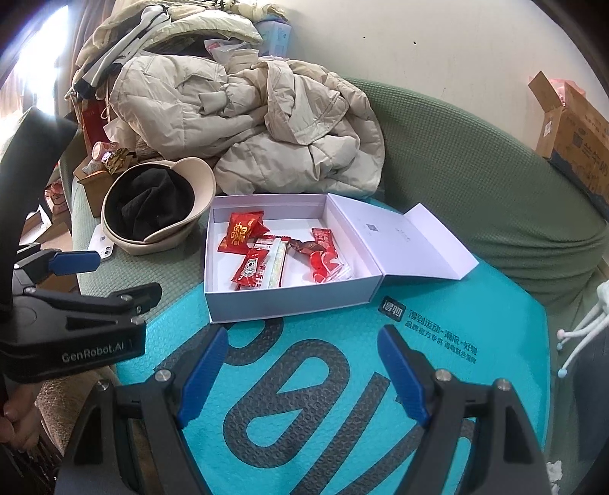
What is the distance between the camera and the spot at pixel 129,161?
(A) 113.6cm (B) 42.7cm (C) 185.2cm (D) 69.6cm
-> B
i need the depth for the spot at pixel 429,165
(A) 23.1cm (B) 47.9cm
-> B
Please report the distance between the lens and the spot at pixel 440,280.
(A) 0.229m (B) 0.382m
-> B
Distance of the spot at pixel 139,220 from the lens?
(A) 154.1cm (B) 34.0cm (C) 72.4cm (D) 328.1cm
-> B
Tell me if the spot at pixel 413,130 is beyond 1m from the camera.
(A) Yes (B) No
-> B
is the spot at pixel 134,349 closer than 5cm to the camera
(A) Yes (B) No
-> B
